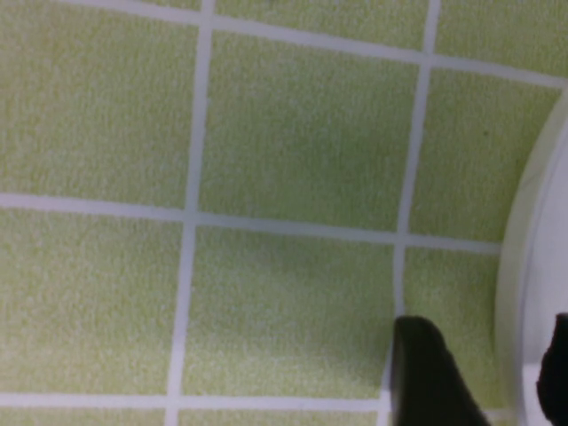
(1) Looking at this photo, what's the depth of pixel 452,280?
Solution: about 12.3 centimeters
(2) From this vantage point, how far off is pixel 17,258?
Solution: about 10.7 centimeters
(3) Depth reading at pixel 477,167?
Solution: about 12.3 centimeters
(4) depth from camera for pixel 556,392
Solution: about 11.0 centimeters
